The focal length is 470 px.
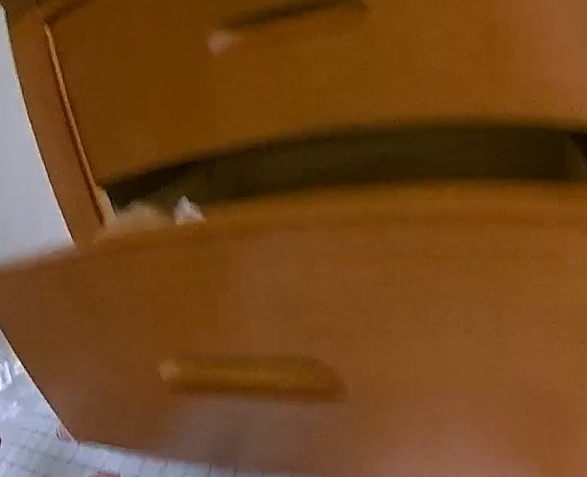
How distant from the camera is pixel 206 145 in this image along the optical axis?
313 millimetres

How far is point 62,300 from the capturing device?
0.767 ft

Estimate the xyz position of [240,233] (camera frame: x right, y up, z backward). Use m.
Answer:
(-0.020, 0.002, -0.181)

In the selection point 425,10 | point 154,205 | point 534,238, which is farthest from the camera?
point 154,205

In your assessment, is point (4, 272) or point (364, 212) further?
point (4, 272)

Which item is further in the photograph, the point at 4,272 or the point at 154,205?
the point at 154,205

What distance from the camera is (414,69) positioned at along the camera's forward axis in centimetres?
24.1

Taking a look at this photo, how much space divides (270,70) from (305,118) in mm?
38

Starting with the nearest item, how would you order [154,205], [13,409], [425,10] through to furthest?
[425,10] → [154,205] → [13,409]

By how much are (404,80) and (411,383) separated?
165 millimetres

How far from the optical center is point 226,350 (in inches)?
8.29

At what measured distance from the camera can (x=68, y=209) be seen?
0.379m

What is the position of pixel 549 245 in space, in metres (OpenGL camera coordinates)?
(0.087, 0.001, -0.143)

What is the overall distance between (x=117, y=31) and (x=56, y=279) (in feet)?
0.598

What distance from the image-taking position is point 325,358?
0.194 metres

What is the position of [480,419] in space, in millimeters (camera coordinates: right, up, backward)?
(83, -79, -183)

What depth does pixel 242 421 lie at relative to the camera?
0.229 m

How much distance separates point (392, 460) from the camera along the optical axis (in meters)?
0.211

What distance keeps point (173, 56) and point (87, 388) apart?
8.66 inches

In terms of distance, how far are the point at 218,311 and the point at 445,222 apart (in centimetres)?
10.4

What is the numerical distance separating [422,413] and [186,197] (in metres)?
0.289

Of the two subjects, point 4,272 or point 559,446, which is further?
point 4,272

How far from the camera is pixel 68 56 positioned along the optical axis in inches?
12.59
